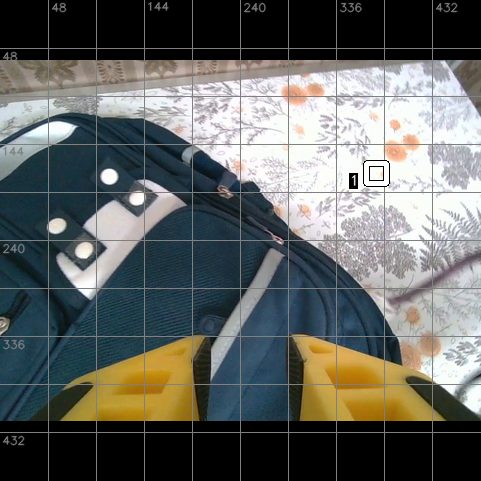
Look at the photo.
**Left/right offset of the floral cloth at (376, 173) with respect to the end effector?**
right: 195 millimetres

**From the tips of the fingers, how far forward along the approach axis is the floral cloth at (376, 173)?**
365 millimetres

